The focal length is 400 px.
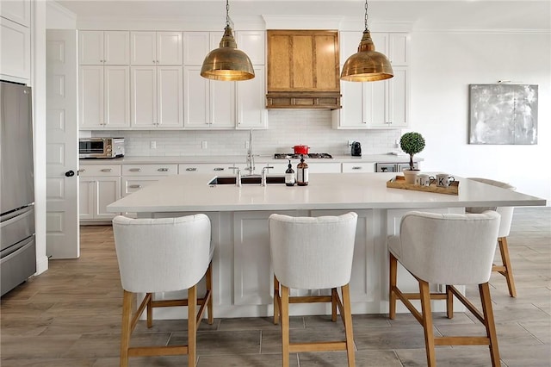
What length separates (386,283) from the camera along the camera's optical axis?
2.75 m

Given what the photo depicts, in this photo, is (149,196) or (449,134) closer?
(149,196)

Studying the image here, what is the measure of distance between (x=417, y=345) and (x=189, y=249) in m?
1.46

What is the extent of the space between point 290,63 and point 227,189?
11.0 ft

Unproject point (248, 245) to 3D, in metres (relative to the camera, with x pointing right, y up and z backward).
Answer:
(-0.18, -0.41, -2.65)

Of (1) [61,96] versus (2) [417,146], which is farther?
(1) [61,96]

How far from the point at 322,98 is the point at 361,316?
3661 millimetres

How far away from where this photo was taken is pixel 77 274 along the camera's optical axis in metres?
3.65

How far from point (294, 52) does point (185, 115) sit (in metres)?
1.78

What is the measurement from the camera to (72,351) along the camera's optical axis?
7.67ft

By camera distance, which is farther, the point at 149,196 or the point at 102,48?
the point at 102,48

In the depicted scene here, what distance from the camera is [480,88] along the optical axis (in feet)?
21.0

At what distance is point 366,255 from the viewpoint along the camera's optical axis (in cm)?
270

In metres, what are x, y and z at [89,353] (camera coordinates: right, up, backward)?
(-1.06, -0.97, -2.31)

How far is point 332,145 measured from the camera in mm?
6293

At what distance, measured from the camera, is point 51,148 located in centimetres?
404

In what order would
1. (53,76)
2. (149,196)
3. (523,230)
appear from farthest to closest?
1. (523,230)
2. (53,76)
3. (149,196)

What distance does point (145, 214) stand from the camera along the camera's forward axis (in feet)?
8.36

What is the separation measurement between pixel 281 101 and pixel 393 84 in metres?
1.66

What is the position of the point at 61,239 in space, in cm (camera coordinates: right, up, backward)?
(-218, -57, -411)

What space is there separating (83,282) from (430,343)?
281cm

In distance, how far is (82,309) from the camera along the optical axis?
290 cm

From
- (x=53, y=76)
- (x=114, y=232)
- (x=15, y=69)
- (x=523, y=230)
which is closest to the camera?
(x=114, y=232)
